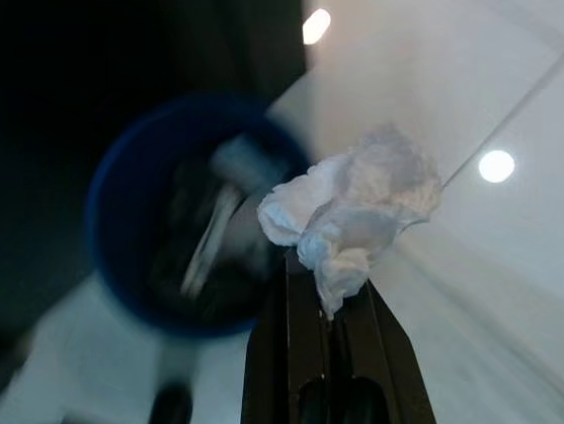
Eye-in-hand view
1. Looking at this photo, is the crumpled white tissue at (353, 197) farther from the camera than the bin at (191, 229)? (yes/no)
No
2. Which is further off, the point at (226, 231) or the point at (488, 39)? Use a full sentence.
Comparing the point at (226, 231) with the point at (488, 39), the object at greater depth is the point at (488, 39).
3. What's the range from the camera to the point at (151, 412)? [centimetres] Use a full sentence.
The distance from the camera to the point at (151, 412) is 67.9 centimetres.
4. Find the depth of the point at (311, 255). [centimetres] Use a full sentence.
Measured from the camera, the point at (311, 255) is 8.5 centimetres away.
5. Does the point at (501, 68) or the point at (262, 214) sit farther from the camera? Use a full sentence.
Of the two, the point at (501, 68) and the point at (262, 214), the farther is the point at (501, 68).
